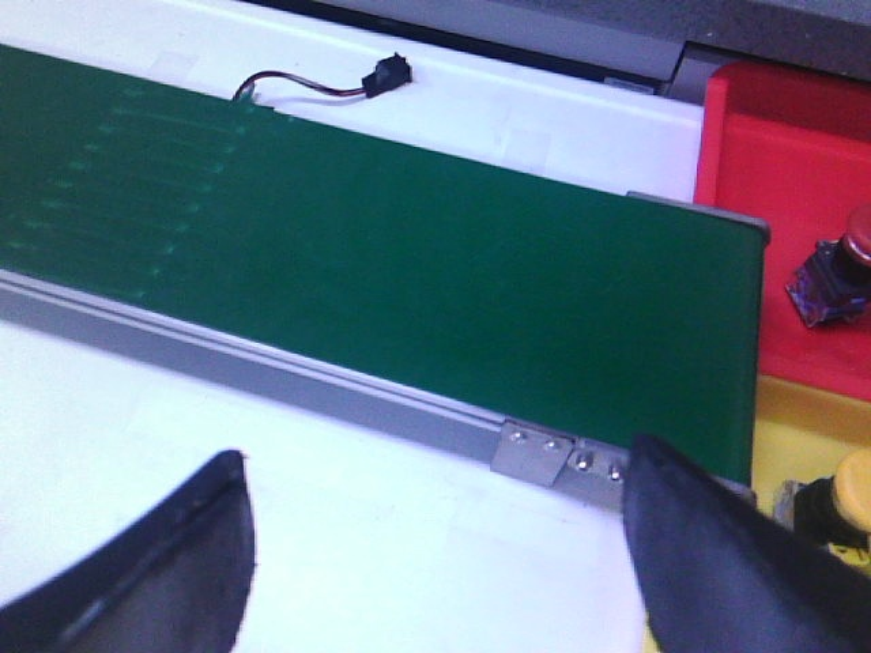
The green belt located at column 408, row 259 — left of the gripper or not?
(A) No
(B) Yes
(B) Yes

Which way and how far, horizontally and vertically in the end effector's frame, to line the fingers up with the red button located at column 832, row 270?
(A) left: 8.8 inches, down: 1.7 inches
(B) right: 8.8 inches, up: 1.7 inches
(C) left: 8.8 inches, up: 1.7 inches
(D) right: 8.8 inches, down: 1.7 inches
(D) right: 8.8 inches, down: 1.7 inches

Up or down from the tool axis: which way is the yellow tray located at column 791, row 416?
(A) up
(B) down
(B) down

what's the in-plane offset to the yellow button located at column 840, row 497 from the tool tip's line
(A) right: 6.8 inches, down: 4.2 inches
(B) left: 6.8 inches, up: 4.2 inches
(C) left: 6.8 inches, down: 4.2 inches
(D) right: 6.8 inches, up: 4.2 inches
(A) right: 6.8 inches, down: 4.2 inches

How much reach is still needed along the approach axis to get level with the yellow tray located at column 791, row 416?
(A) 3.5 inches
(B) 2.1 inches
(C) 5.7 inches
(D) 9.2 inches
(D) 9.2 inches

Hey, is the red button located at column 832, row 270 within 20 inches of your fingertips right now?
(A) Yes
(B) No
(A) Yes

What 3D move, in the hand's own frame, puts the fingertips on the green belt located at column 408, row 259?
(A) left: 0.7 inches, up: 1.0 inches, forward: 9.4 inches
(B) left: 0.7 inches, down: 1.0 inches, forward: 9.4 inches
(B) left: 0.7 inches, down: 1.0 inches, forward: 9.4 inches

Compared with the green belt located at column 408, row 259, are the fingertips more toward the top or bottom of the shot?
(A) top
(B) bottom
(B) bottom

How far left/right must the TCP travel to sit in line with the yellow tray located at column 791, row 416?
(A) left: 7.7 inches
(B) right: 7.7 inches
(B) right: 7.7 inches

